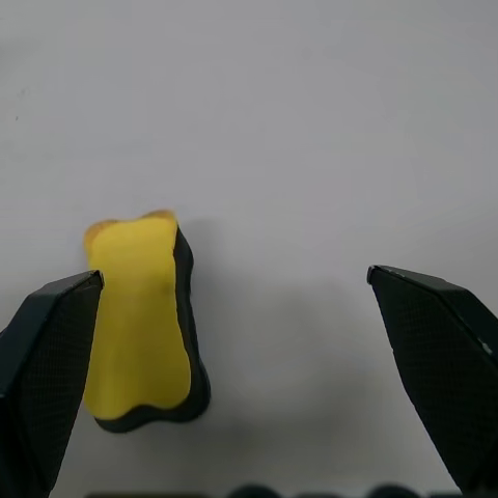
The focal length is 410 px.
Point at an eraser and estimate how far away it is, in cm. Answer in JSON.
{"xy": [138, 327], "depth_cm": 12.5}
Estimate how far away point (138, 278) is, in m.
0.133
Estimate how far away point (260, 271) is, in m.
0.149
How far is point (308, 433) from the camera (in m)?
0.113
